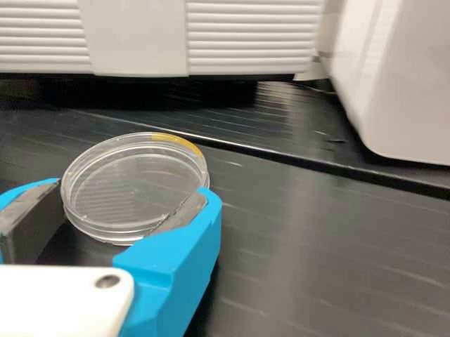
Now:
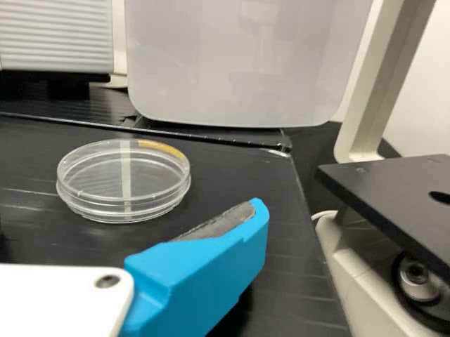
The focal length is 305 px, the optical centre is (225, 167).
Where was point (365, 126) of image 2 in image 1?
out of view
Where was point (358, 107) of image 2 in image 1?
out of view
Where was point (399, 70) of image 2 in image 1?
out of view
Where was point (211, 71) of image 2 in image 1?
out of view
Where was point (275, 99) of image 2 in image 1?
out of view
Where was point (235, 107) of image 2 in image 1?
out of view
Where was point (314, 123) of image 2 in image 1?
out of view
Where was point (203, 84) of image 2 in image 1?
out of view
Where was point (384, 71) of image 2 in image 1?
out of view
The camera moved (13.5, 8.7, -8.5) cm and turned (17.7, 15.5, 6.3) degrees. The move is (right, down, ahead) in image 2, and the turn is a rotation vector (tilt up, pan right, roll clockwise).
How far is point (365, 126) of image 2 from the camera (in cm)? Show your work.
Match in image 1: out of view, so can't triangulate
Depth by eye ≈ 32.4 cm
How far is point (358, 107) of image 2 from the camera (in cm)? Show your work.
Match in image 1: out of view, so can't triangulate
Depth by eye ≈ 32.0 cm
